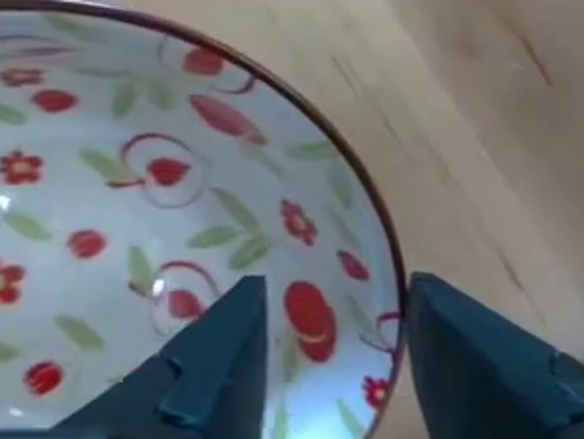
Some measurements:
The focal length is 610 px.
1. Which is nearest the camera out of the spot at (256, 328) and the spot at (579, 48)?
The spot at (256, 328).
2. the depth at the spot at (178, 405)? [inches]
2.5 in.
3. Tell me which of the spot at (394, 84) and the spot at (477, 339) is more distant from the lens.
The spot at (394, 84).
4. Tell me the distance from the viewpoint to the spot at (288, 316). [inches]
5.1 in.
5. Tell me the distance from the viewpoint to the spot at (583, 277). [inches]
6.1 in.
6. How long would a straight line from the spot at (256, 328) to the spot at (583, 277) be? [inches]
4.1 in.
